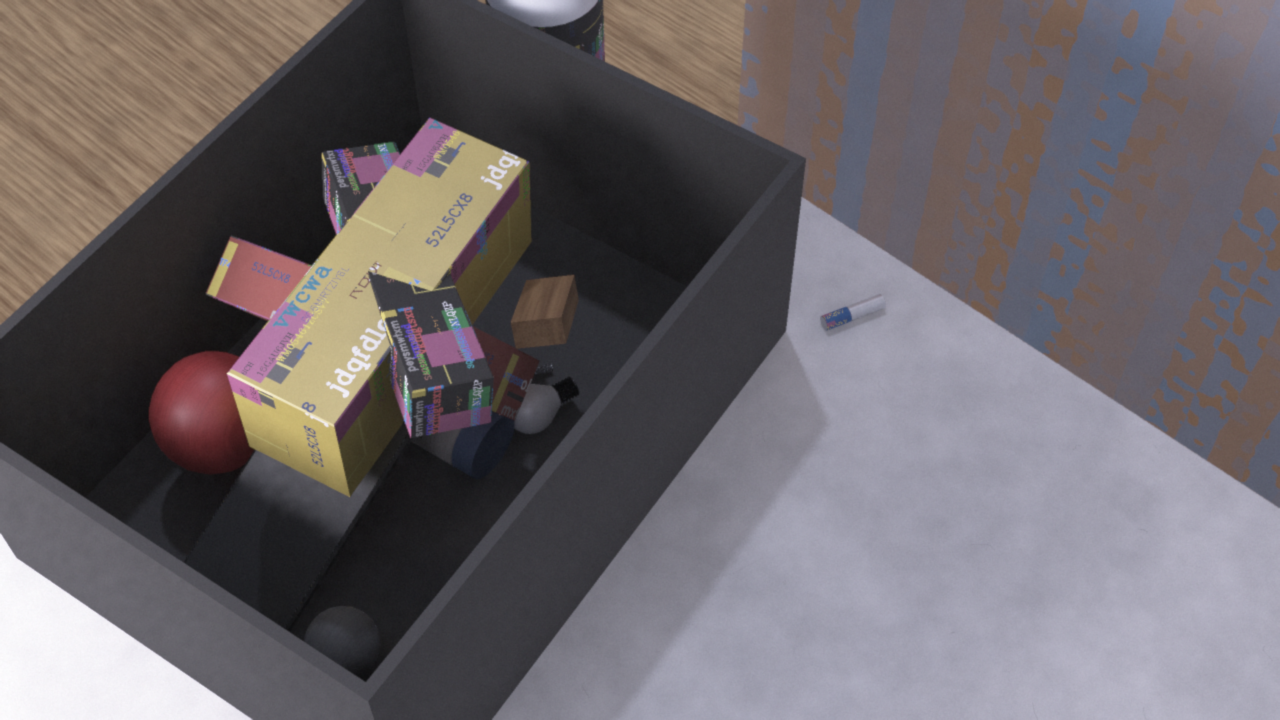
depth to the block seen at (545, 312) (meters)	0.973
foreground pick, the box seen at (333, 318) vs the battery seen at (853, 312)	box
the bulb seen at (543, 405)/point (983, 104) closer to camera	bulb seen at (543, 405)
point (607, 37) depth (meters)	2.413
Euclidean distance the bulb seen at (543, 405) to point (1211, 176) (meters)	0.547
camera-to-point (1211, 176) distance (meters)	1.247
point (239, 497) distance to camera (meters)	0.992
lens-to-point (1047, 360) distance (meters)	1.098
